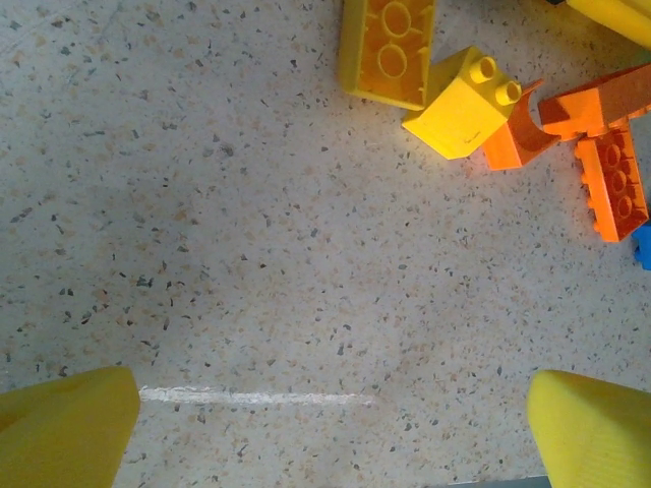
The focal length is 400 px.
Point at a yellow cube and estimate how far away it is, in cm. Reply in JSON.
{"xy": [463, 100], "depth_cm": 16.1}
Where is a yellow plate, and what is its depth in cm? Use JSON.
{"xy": [389, 46], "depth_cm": 15.0}
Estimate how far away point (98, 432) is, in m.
0.079
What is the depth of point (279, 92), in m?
0.156
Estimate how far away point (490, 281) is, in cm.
20.8
